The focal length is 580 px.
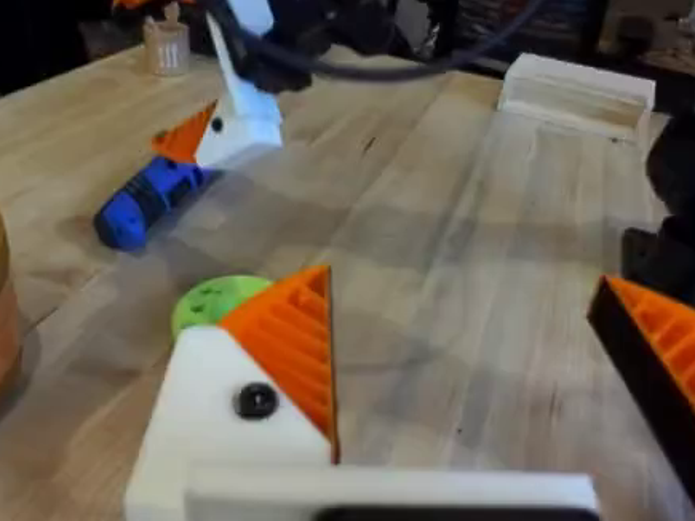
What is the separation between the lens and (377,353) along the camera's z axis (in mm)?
396

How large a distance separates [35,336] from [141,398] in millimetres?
93

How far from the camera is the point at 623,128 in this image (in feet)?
2.513

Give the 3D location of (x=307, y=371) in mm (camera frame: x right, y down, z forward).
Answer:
(-9, 24, 126)

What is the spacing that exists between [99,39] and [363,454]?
2159mm

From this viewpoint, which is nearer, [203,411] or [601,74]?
[203,411]

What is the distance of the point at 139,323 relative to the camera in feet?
1.299

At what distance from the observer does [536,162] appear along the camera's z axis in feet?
2.216

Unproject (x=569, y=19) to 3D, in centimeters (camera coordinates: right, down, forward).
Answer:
(61.7, -66.9, 164.8)

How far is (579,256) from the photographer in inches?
20.55

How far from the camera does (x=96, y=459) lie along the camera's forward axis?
1.016ft

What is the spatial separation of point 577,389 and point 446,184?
0.278 meters

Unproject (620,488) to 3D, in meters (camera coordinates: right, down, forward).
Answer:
(0.153, 0.127, 0.330)

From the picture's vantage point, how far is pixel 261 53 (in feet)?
1.153

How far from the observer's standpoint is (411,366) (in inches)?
15.35

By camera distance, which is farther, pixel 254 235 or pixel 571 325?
pixel 254 235

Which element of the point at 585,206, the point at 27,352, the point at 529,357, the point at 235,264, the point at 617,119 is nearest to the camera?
the point at 27,352

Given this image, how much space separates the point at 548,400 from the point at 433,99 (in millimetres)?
535

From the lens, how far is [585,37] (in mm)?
1653

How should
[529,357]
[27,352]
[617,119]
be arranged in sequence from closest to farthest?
1. [27,352]
2. [529,357]
3. [617,119]

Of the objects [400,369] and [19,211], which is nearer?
[400,369]

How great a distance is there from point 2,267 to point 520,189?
0.487m

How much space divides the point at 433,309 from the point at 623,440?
0.150m
